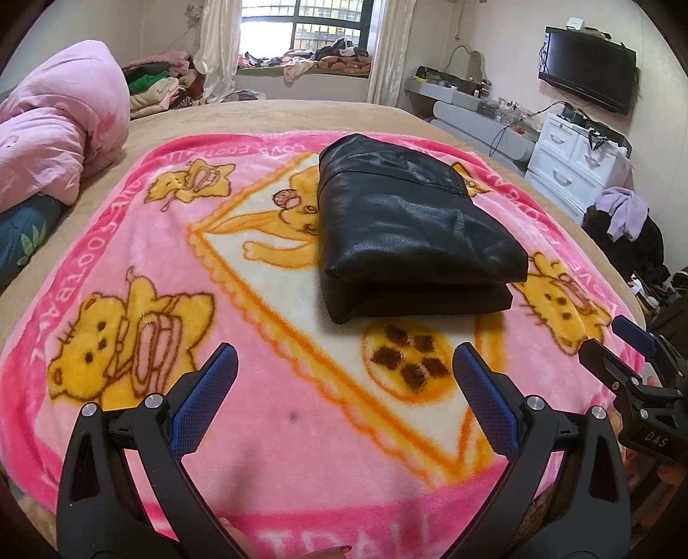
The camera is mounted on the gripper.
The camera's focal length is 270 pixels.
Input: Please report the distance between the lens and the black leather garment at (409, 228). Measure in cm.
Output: Roughly 22.7 centimeters.
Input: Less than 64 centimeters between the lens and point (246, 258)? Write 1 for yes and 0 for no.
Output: 1
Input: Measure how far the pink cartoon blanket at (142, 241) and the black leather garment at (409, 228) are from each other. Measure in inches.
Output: About 14.0 inches, straight-line.
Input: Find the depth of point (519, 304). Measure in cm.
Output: It's roughly 28.9 centimeters from the lens.
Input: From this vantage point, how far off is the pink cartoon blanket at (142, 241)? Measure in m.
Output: 0.301 meters or so.
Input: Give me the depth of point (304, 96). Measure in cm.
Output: 230.8 centimeters.
